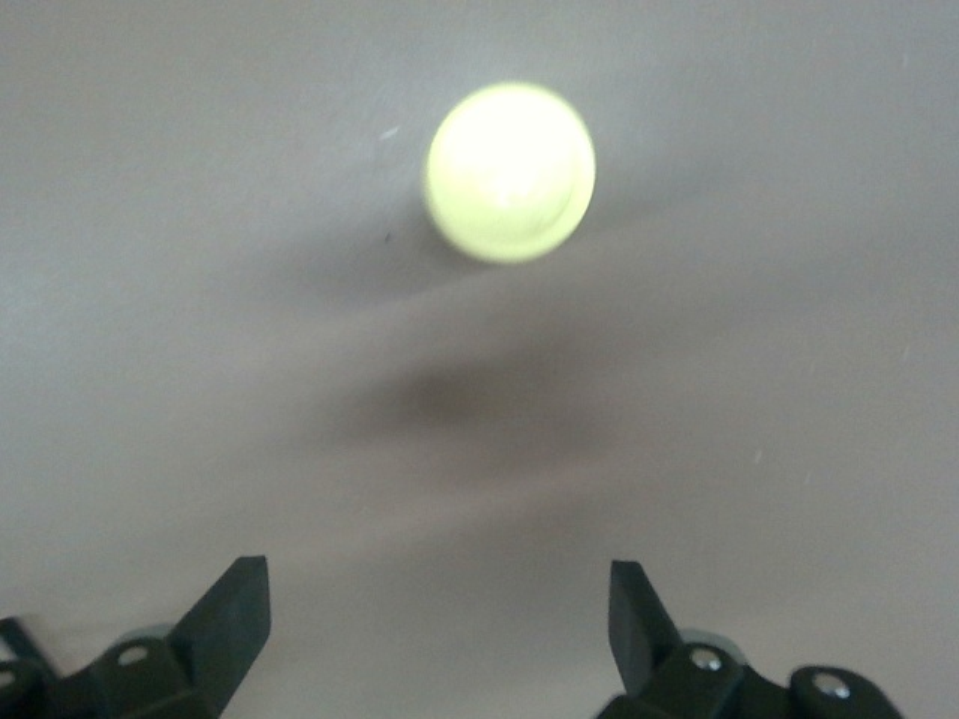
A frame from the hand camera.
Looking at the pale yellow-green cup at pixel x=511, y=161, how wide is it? 5.8 centimeters.
